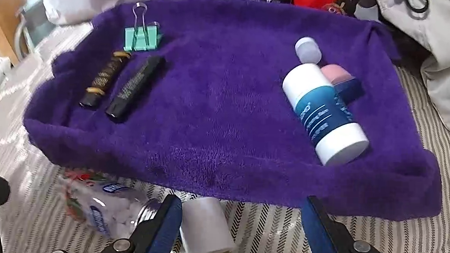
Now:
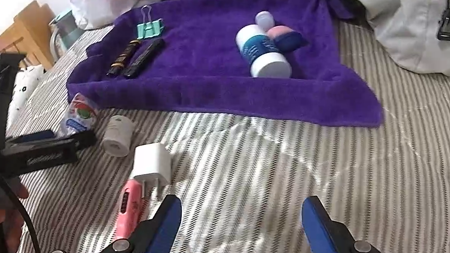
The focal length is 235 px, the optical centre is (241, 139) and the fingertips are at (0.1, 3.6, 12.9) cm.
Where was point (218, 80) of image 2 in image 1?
[278, 168]
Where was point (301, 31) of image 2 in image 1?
[353, 73]
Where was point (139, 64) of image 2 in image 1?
[129, 96]
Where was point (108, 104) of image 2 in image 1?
[84, 163]
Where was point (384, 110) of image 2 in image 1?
[442, 190]
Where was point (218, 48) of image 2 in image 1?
[247, 85]
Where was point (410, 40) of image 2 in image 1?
out of view
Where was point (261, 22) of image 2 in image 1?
[307, 55]
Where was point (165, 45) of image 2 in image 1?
[166, 65]
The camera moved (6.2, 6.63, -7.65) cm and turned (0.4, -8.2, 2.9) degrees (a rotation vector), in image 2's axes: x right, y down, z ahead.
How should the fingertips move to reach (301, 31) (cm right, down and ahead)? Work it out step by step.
Same point in image 1: (353, 73)
Lens distortion: noticeable, but triangulation still works here
Corrected for the turn = (353, 73) rotated by (-0.4, 8.2, -2.9) degrees = (393, 62)
Shift in x = 393 - 301 = 92 px
Pixels from centre = 393 - 241 = 152 px
Depth = (focal length × move right - pixels from centre × move ahead) / shift = (235 × 6.2 - 152 × (-7.65)) / 92 = (1457 - (-1162.8)) / 92 = 2619.8 / 92 = 28.5 cm
Right of the camera ≈ 8.0 cm
Down from the camera ≈ -14.6 cm
Offset = (right, down, depth) - fingertips = (8.0, -14.6, 28.5) - (0.1, 3.6, 12.9) = (7.9, -18.2, 15.6) cm
Would the fingertips close on that exact spot? no
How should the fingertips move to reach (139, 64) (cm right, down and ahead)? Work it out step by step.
Same point in image 1: (129, 96)
Lens distortion: too large to triangulate
Depth by eye ≈ 26.9 cm
Right of the camera ≈ -13.2 cm
Down from the camera ≈ -9.7 cm
Offset = (right, down, depth) - fingertips = (-13.2, -9.7, 26.9) - (0.1, 3.6, 12.9) = (-13.3, -13.3, 14.0) cm
Would the fingertips close on that exact spot? no
